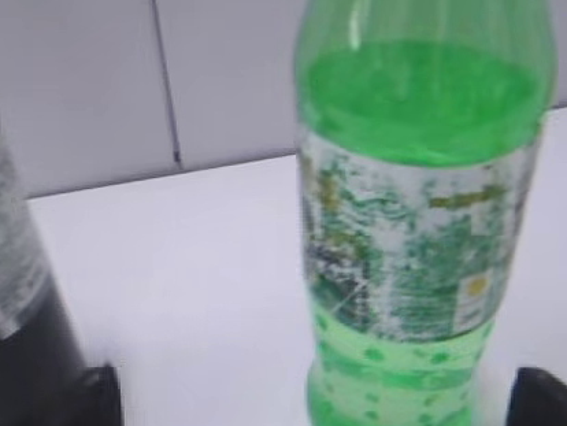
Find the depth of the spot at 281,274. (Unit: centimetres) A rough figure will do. Approx. 30 centimetres
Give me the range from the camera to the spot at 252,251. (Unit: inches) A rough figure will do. Approx. 12 inches
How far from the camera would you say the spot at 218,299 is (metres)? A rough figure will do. Approx. 0.29 metres
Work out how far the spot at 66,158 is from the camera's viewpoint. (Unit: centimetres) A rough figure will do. Approx. 38 centimetres
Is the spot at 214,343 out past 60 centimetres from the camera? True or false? False
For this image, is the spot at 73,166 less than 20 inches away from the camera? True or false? True
